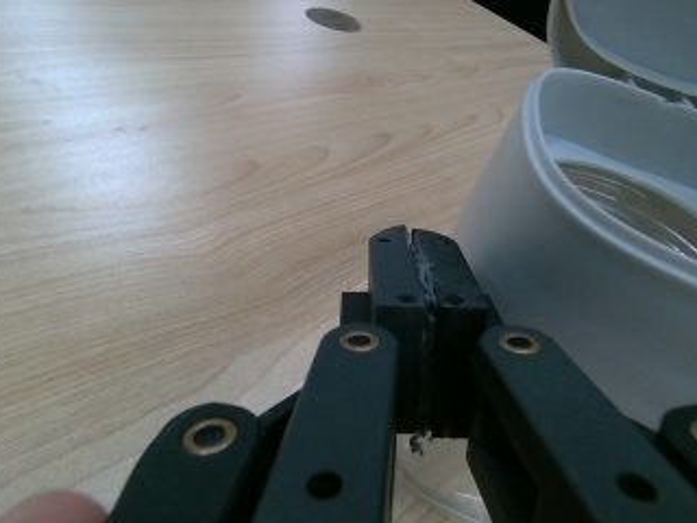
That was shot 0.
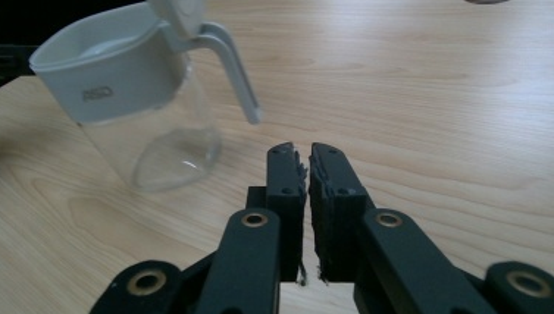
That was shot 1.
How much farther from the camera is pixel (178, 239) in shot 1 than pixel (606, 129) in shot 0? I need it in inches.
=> 2.8
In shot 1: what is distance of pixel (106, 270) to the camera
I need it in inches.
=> 7.4
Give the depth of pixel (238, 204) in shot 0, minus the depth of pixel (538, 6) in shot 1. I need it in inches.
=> -3.5
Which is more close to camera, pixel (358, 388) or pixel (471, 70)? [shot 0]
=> pixel (358, 388)
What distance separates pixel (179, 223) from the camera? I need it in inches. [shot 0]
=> 7.6
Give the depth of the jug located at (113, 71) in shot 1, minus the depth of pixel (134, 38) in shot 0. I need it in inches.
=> -5.3
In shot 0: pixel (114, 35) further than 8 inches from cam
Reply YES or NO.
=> YES
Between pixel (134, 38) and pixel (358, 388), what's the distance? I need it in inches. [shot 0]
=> 12.2
